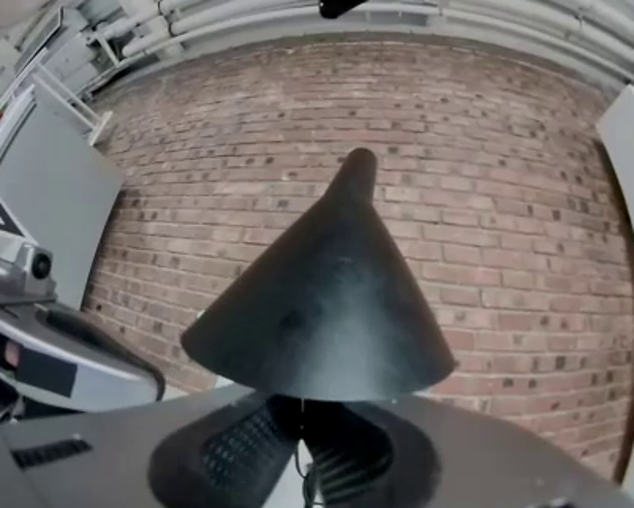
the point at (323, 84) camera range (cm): 92
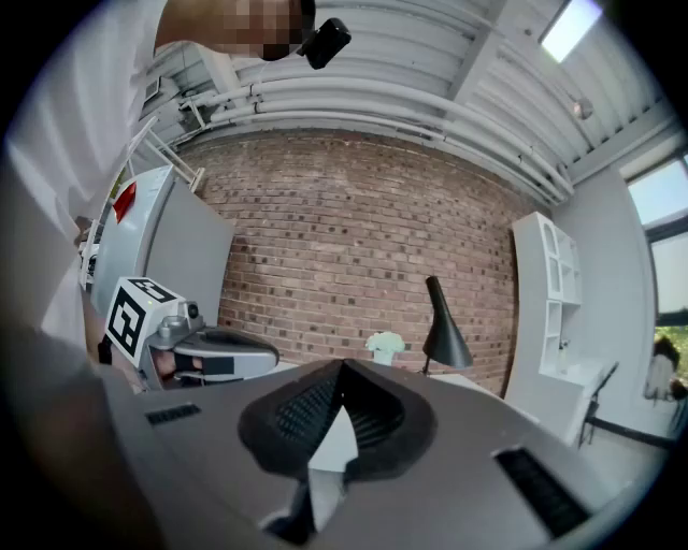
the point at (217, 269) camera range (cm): 78
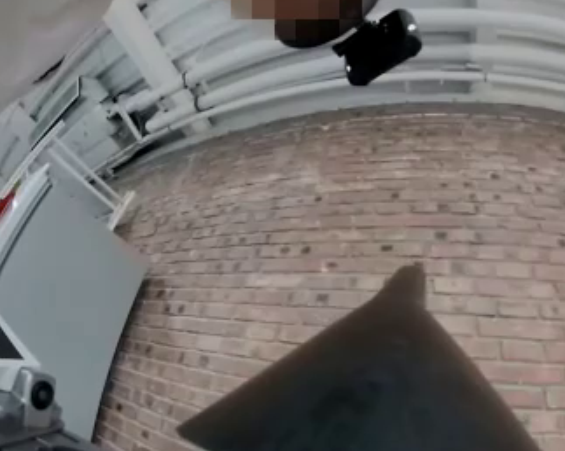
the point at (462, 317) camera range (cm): 55
